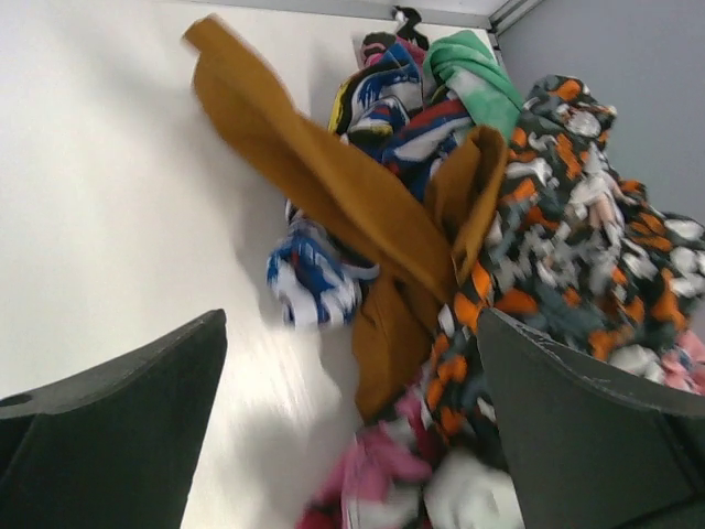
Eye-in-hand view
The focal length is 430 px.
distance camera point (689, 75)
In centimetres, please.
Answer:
~52.9 cm
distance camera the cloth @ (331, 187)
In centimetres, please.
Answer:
~30.1 cm
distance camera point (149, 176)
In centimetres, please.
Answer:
~35.0 cm
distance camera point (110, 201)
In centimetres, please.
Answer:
~33.0 cm
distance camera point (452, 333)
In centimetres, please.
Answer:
~33.2 cm
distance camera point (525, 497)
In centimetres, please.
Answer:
~10.7 cm
